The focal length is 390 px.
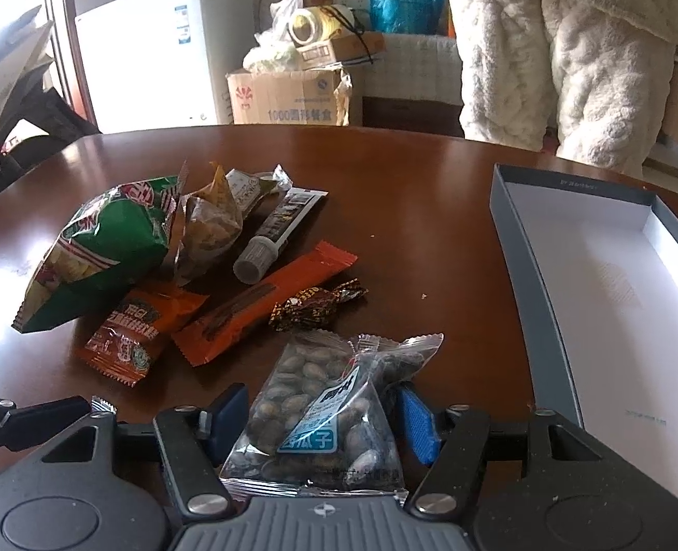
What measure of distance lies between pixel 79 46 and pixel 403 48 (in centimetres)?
177.2

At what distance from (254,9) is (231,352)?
2259 mm

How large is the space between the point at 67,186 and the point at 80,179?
2.2 cm

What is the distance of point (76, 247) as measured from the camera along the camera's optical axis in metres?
0.19

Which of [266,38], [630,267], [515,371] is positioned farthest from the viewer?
[266,38]

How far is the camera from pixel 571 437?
71mm

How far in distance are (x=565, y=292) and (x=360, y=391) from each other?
18.2cm

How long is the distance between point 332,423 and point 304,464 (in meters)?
0.02

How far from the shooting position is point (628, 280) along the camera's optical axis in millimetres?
234

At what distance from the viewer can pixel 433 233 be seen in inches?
11.30

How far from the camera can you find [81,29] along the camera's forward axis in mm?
1412

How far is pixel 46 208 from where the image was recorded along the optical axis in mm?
380

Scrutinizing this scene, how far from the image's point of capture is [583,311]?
0.21m

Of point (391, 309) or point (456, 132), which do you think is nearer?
point (391, 309)

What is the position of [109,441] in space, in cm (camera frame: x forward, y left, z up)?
(6.6, 4.9, -3.5)

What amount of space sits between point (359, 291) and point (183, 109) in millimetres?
1857

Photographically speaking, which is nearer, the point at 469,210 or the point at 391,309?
the point at 391,309

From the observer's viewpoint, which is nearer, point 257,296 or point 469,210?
point 257,296

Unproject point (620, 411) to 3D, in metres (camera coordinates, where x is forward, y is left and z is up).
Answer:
(0.154, -0.151, -0.070)

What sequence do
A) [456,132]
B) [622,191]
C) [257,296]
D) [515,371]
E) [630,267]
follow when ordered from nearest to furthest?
[515,371], [257,296], [630,267], [622,191], [456,132]

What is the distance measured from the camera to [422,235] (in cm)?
28.6

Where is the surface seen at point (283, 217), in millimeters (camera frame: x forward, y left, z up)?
(279, 41, 43)

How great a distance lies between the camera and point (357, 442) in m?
0.11
